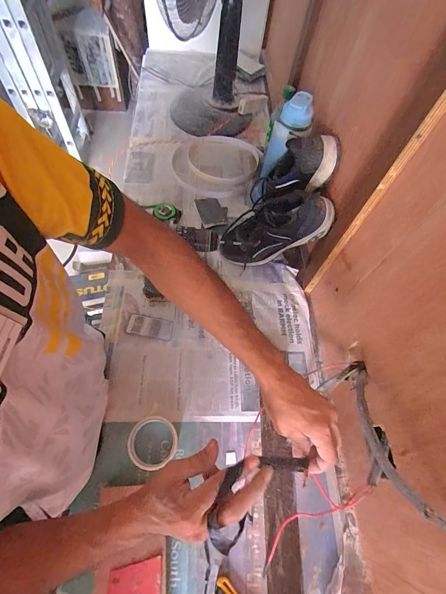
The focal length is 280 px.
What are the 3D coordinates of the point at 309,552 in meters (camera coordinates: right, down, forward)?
(0.148, 0.440, 0.475)

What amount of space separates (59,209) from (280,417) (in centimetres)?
33.8

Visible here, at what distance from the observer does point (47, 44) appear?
4.932 ft

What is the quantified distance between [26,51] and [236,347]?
1744 millimetres

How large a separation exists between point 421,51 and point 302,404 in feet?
2.65

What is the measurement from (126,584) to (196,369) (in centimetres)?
35.5

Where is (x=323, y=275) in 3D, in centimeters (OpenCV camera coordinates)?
(22.2, -4.5, 63.9)

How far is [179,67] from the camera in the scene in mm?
1123

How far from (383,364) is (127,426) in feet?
1.60

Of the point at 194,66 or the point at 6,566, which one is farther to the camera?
the point at 194,66

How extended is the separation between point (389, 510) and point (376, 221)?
44.4 cm

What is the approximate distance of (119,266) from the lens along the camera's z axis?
0.71 meters

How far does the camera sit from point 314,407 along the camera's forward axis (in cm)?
35.1

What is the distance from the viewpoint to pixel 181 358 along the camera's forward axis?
2.009ft

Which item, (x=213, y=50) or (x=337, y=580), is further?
(x=213, y=50)

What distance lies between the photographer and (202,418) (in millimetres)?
557

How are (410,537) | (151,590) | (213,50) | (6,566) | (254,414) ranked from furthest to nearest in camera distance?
(213,50) > (254,414) > (151,590) > (410,537) > (6,566)

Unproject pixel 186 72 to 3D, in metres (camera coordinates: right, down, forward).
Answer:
(-0.143, -0.854, 1.102)

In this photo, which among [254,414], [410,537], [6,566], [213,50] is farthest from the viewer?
[213,50]

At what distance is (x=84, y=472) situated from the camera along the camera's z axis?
39.2cm

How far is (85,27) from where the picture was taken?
1821 mm

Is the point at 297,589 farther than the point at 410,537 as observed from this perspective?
Yes

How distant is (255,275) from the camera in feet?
2.41
